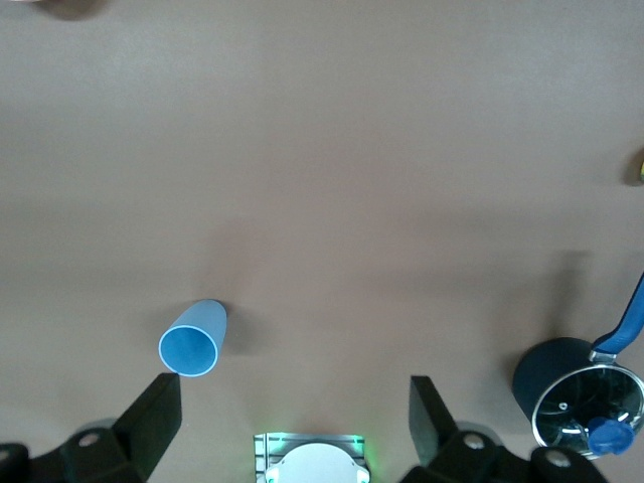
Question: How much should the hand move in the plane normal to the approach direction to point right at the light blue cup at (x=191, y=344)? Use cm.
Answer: 17.9cm left, 13.4cm down

